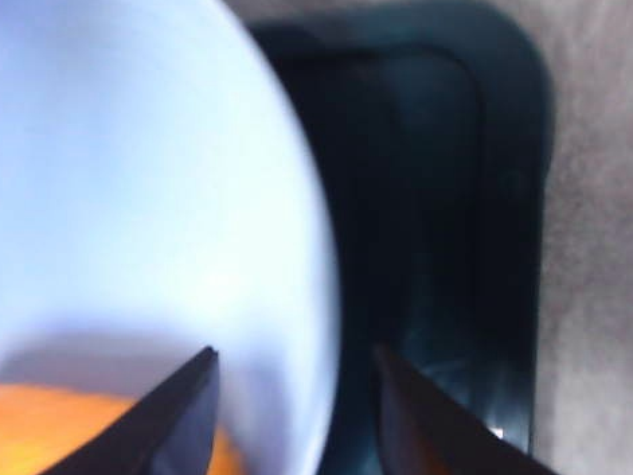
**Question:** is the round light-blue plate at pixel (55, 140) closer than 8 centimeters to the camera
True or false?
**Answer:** False.

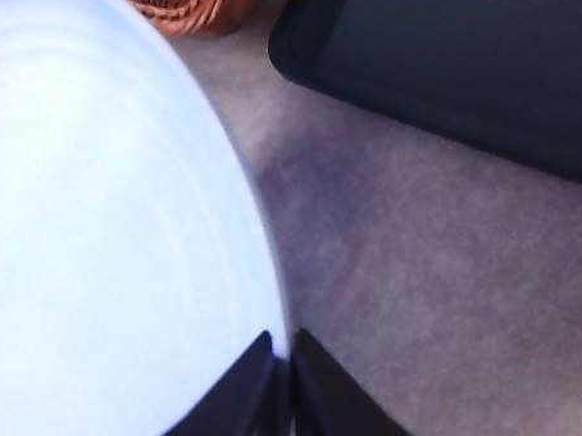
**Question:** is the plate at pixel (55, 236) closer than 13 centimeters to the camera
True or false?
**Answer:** False.

